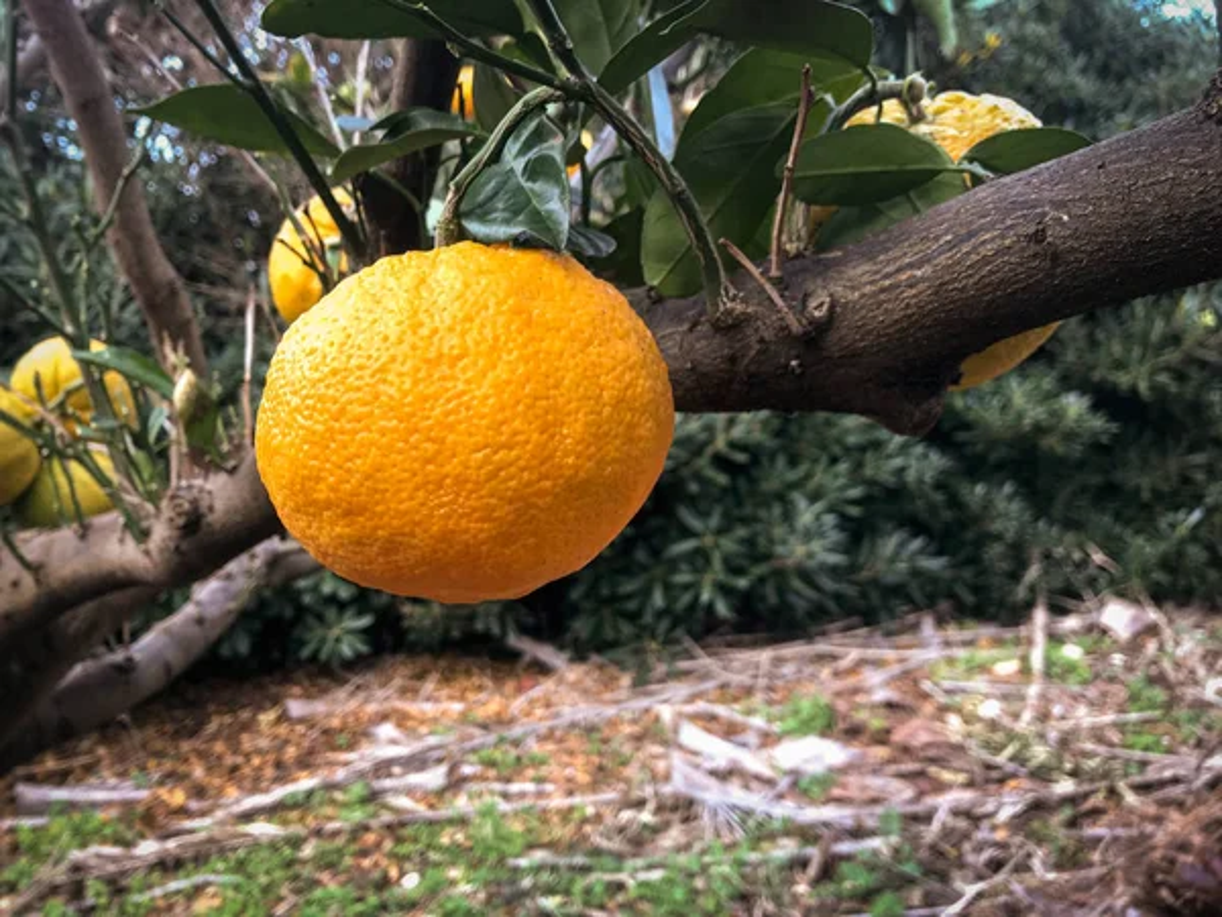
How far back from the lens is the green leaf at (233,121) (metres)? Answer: Around 0.35 metres.
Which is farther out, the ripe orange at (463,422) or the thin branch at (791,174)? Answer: The thin branch is deeper.
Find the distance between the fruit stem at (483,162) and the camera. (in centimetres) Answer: The camera is 29 centimetres from the fruit stem at (483,162).
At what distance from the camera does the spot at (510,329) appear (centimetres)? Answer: About 28 centimetres.
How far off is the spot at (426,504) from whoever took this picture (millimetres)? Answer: I'd estimate 276 millimetres.
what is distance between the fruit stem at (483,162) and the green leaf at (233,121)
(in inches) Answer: About 4 inches.
